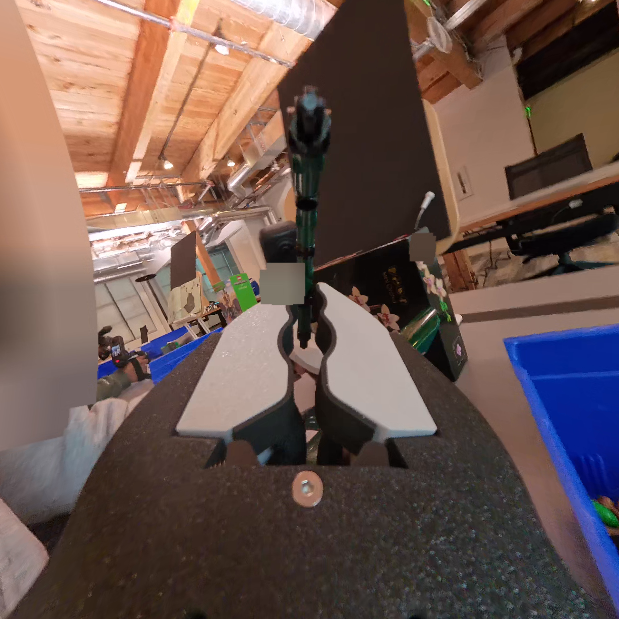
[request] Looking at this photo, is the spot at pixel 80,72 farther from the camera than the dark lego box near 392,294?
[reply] yes
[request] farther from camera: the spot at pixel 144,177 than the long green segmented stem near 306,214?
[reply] yes
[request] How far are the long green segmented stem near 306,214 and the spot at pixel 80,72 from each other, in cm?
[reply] 403.7 cm
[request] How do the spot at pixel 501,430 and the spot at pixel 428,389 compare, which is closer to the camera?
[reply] the spot at pixel 428,389
